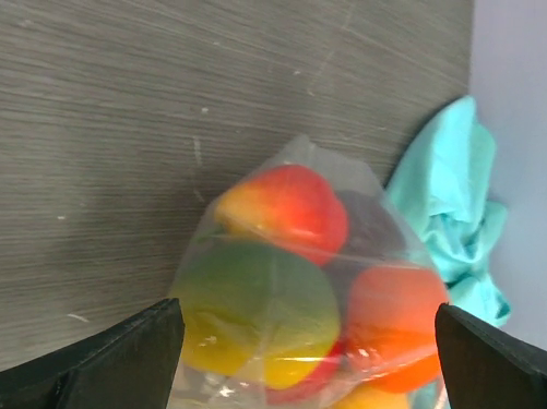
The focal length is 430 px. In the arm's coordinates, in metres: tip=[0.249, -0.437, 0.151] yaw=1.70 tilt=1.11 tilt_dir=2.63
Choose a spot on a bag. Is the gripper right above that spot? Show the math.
Bag: at (310, 293)
Spot straight below the gripper: (261, 304)
Error right in the picture ≈ 0.022 m
Error up in the picture ≈ 0.001 m
Picture right, in the arm's axes = (cos(yaw), sin(yaw)) = (cos(1.70), sin(1.70)) = (-0.129, 0.992)
Picture up, in the arm's axes = (-sin(yaw), cos(yaw)) = (-0.992, -0.129)
Move = error right · picture right + error up · picture up = 0.022 · (-0.129, 0.992) + 0.001 · (-0.992, -0.129) = (-0.004, 0.022) m
Target = tip + move = (0.249, -0.437) + (-0.004, 0.022) = (0.245, -0.415) m
Length of the move = √((-0.004)² + 0.022²) = 0.022 m
Lined up (within 0.02 m)? 0.022 ≥ 0.02, so no
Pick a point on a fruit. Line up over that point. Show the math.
Fruit: at (288, 207)
Spot straight below the gripper: (261, 304)
Error right in the picture ≈ 0.044 m
Error up in the picture ≈ 0.039 m
Picture right, in the arm's axes = (cos(yaw), sin(yaw)) = (cos(1.70), sin(1.70)) = (-0.129, 0.992)
Picture up, in the arm's axes = (-sin(yaw), cos(yaw)) = (-0.992, -0.129)
Move = error right · picture right + error up · picture up = 0.044 · (-0.129, 0.992) + 0.039 · (-0.992, -0.129) = (-0.044, 0.039) m
Target = tip + move = (0.249, -0.437) + (-0.044, 0.039) = (0.205, -0.398) m
Length of the move = √((-0.044)² + 0.039²) = 0.059 m
Lined up before moving (within 0.02 m)? 0.059 ≥ 0.02, so no
